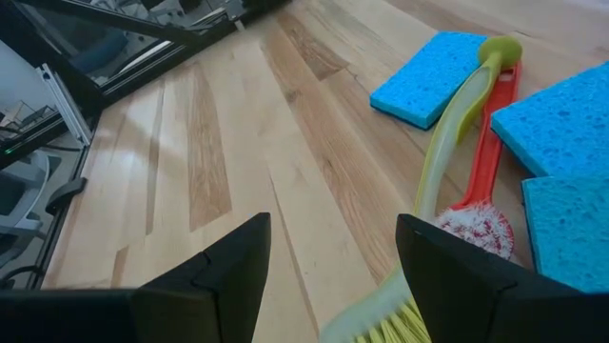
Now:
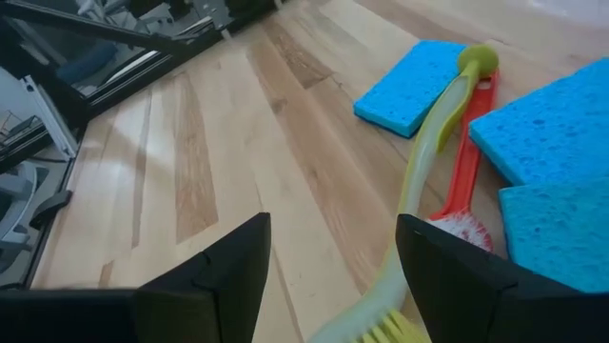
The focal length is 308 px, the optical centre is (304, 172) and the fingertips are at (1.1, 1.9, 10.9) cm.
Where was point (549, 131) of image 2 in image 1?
[575, 123]
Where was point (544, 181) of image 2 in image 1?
[570, 173]
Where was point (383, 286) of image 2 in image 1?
[399, 277]
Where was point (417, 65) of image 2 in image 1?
[435, 56]
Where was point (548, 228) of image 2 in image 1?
[574, 219]
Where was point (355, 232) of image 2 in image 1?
[371, 223]
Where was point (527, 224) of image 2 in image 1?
[551, 215]
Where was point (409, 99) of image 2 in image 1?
[427, 91]
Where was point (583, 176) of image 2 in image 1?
out of view
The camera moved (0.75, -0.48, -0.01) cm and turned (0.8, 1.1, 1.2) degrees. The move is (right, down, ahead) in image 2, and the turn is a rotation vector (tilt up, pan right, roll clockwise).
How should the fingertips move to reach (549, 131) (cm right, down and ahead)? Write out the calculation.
Same point in image 1: (575, 123)
Lens distortion: small
Without the rotation = (575, 123) rotated by (-0.8, -1.1, -1.2) degrees = (563, 123)
Parallax in x = 563 - 549 = 14 px
Pixels from centre = 563 - 304 = 259 px
Depth = (focal length · move right - pixels from centre · move ahead) / parallax = (308 · 0.75 - 259 · (-0.01)) / 14 = (231 - (-2.59)) / 14 = 233.59 / 14 = 16.7 cm
Right of the camera ≈ 13.5 cm
Down from the camera ≈ -2.2 cm
From the fingertips = (right, down, depth) - fingertips = (13.5, -2.2, 16.7) - (1.1, 1.9, 10.9) = (12.4, -4.1, 5.8) cm
Between the fingers? no
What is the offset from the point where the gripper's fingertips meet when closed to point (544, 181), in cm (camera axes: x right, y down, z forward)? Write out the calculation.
Same point in image 1: (570, 173)
Lens distortion: small
Without the rotation = (570, 173) rotated by (-0.8, -1.1, -1.2) degrees = (560, 172)
Parallax in x = 560 - 544 = 16 px
Pixels from centre = 560 - 304 = 256 px
Depth = (focal length · move right - pixels from centre · move ahead) / parallax = (308 · 0.75 - 256 · (-0.01)) / 16 = (231 - (-2.56)) / 16 = 233.56 / 16 = 14.6 cm
Right of the camera ≈ 11.6 cm
Down from the camera ≈ 0.4 cm
From the fingertips = (right, down, depth) - fingertips = (11.6, 0.4, 14.6) - (1.1, 1.9, 10.9) = (10.5, -1.5, 3.7) cm
Between the fingers? no
